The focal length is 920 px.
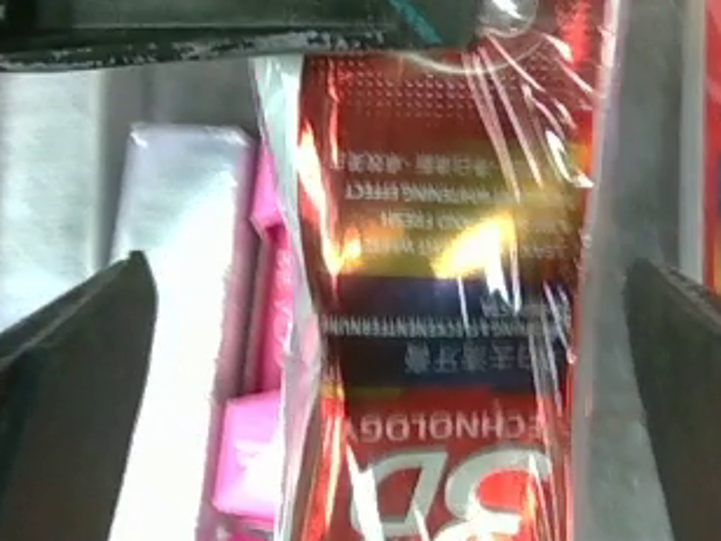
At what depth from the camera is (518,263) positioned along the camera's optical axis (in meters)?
0.150

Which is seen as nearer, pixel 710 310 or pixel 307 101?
pixel 710 310

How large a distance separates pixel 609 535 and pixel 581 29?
0.223 metres

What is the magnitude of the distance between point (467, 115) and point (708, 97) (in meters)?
0.168

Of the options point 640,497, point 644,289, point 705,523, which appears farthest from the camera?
point 640,497

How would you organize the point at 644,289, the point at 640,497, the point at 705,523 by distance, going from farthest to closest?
the point at 640,497, the point at 644,289, the point at 705,523

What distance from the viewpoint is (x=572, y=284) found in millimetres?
149

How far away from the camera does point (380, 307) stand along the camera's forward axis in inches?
6.18

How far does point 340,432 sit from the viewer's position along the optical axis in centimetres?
16.2

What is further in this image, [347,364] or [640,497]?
[640,497]

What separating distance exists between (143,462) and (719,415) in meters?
0.244

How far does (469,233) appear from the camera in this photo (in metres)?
0.151

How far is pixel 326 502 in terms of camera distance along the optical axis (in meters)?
0.165

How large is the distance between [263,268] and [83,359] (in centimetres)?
21.3

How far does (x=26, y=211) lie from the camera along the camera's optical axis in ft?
1.122

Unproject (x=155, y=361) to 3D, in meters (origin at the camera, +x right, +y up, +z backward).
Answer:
(-0.070, -0.030, -0.323)

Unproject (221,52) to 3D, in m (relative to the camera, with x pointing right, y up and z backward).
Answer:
(-0.022, 0.035, -0.143)

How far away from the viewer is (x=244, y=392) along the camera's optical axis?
33.0cm

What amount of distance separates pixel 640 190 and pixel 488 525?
7.55 inches

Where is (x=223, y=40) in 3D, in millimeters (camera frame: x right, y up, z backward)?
(-22, 36, -143)

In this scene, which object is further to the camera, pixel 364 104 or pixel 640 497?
pixel 640 497

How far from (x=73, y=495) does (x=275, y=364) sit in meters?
0.205

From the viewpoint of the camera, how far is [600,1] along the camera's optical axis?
5.33 inches
